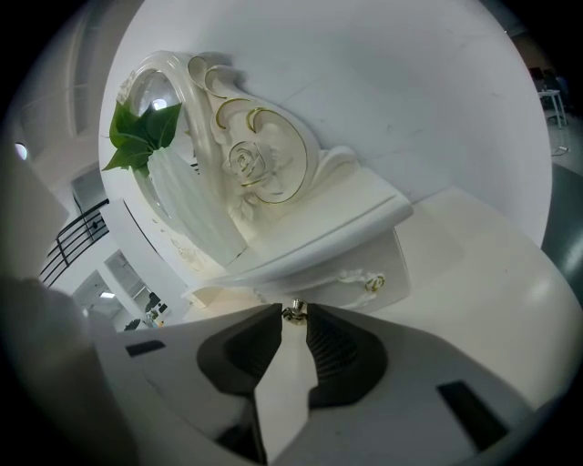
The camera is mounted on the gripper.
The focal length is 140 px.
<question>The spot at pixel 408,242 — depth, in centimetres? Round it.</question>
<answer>14</answer>
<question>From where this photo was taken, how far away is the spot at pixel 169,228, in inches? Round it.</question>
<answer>17</answer>
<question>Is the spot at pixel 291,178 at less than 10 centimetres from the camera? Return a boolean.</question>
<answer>False</answer>
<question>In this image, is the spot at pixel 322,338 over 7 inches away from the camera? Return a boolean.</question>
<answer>False</answer>
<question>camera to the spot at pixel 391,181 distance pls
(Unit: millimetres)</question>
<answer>165</answer>
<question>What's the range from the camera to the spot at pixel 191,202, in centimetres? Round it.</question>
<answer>16</answer>
